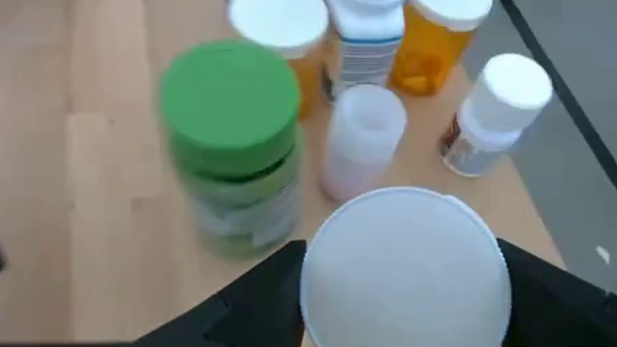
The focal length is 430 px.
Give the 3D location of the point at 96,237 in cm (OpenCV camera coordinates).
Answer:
(-17.0, 5.2, 36.3)

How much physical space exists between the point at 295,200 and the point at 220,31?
15.5 centimetres

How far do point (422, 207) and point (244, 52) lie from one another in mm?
87

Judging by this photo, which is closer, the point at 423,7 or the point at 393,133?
the point at 393,133

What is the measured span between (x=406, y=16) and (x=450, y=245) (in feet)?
0.583

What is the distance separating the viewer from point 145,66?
451 millimetres

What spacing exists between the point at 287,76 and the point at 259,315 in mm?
92

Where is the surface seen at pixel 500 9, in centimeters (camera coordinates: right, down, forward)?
(86.1, -73.4, 184.5)

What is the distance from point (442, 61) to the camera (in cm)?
24.8

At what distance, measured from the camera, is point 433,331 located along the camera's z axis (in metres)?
0.084

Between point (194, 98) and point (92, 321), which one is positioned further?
point (92, 321)

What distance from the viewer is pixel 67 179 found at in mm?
386

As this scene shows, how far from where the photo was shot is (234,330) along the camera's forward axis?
0.204 ft

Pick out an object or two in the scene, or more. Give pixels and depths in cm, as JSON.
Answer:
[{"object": "white-capped orange bottle", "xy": [405, 292], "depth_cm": 8.5}]

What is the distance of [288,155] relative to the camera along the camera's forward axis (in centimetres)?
14.8

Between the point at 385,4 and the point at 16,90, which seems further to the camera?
the point at 16,90

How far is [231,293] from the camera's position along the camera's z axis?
2.97 inches

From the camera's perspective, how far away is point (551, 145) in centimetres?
150.2
